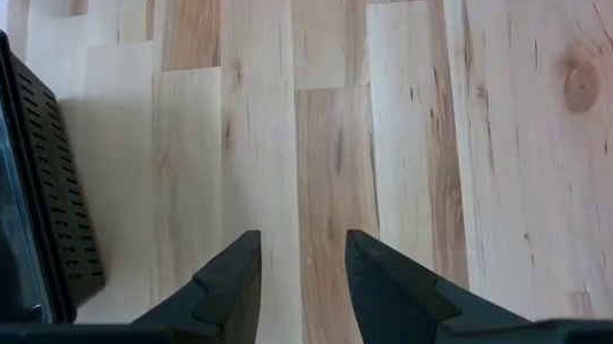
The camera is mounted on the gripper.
Looking at the gripper, is the black basket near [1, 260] off to its left or its right?
left

How far is it, along the gripper's heading, from the fingertips to the black basket in inches? Leave out the unit.
4

